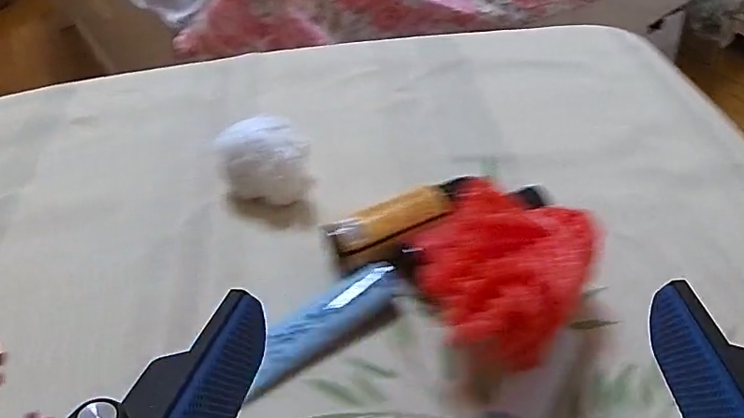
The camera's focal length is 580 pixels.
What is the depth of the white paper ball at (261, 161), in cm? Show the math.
True size ≈ 4.0 cm
Endpoints: (261, 116), (261, 199)
Apparent size = 199 − 116 = 83 px
Distance from the camera = focal length × true size ÷ apparent size = 580 × 4.0 ÷ 83 = 28.0 cm
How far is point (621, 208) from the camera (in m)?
0.280
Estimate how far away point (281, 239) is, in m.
0.256
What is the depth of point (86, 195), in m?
0.269
